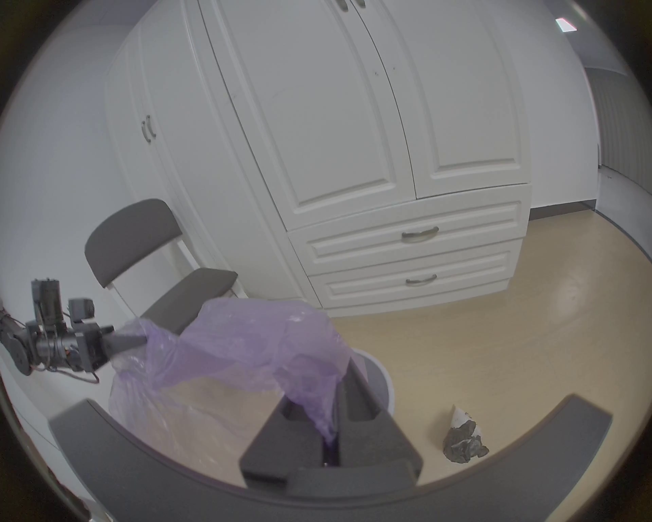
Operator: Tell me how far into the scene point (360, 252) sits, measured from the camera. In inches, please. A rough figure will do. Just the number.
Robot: 22
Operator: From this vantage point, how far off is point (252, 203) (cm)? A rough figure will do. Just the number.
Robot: 52
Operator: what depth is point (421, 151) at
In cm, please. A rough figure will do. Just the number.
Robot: 36
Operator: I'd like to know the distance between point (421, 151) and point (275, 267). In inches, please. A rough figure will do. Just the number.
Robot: 24
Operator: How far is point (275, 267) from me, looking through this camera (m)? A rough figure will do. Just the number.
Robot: 0.66
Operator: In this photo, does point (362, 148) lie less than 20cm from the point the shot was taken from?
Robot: no
